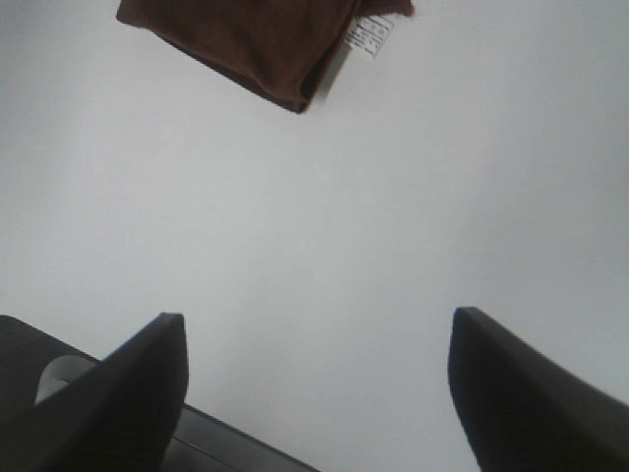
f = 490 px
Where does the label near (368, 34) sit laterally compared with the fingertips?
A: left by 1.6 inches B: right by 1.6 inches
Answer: B
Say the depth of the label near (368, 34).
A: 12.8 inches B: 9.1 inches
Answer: A
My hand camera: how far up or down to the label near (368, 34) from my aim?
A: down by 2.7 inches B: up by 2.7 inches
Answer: B
